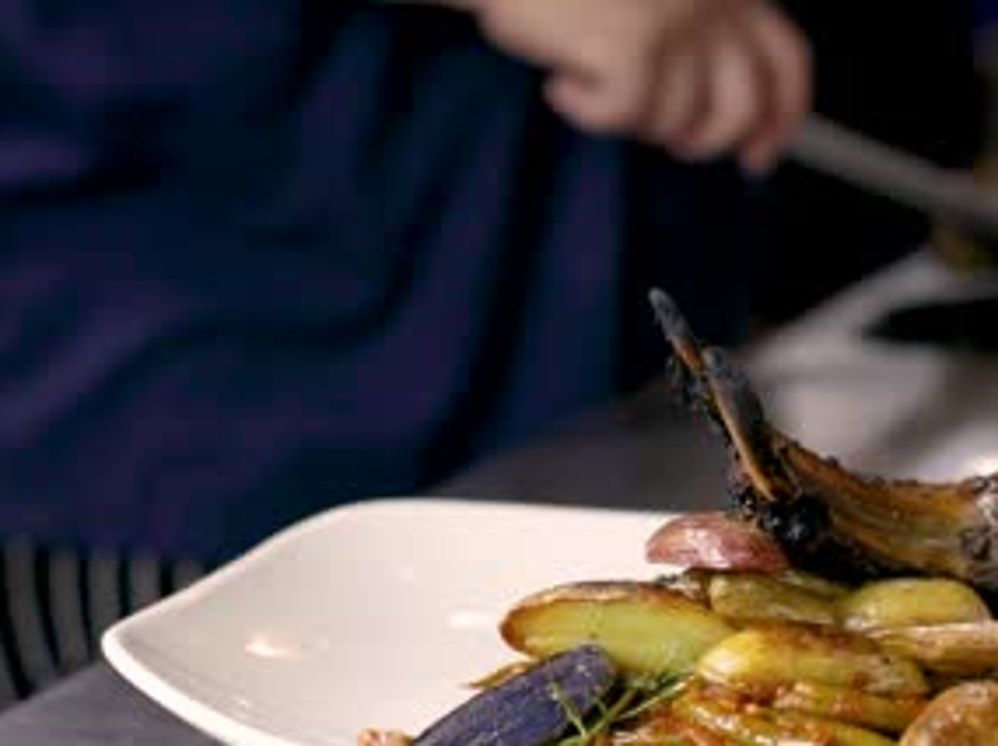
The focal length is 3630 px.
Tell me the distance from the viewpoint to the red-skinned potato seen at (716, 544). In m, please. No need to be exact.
0.87 metres
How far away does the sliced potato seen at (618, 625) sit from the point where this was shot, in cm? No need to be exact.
84 centimetres
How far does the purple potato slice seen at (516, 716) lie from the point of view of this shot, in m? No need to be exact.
0.81 metres
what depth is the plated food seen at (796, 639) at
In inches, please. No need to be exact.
32 inches
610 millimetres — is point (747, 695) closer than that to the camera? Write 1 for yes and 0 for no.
0
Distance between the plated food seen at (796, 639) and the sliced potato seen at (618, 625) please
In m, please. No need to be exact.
0.04 metres
